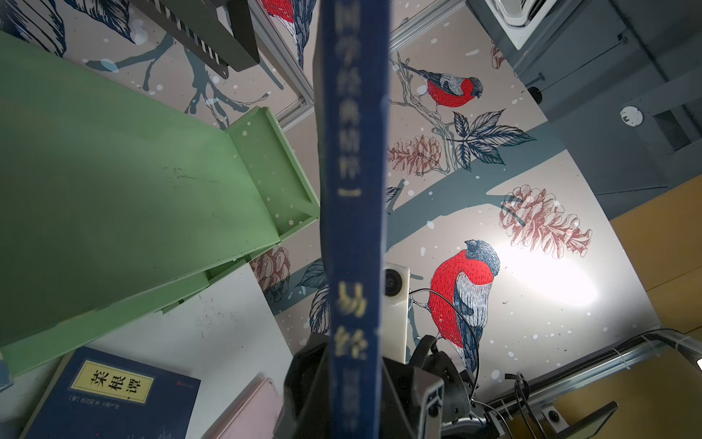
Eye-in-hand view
Q: I'd like the distance from the camera to the spot at pixel x=492, y=353. Use cm. Just the number.
A: 70.6
Q: I'd like the distance from the camera to the spot at pixel x=268, y=329. Use cm. Just the number.
A: 70.5
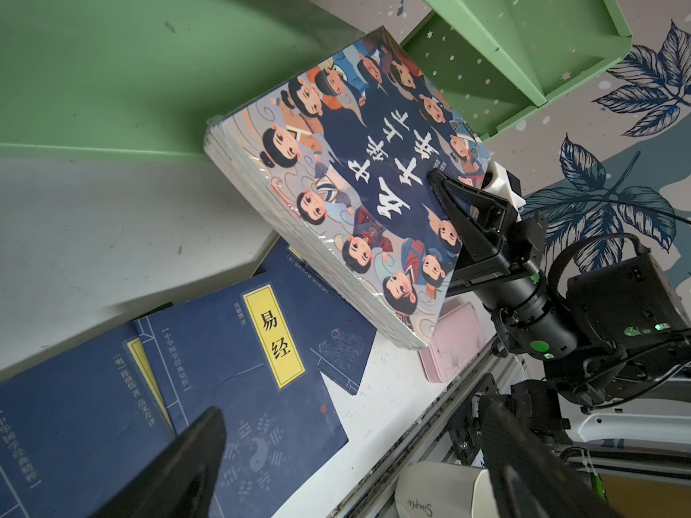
Q: I'd like the distance from the camera to the spot at pixel x=661, y=367. Use cm. Just the number.
A: 25.4
Q: I'd like the distance from the camera to the spot at pixel x=505, y=377. Use cm. Just the number.
A: 65.3
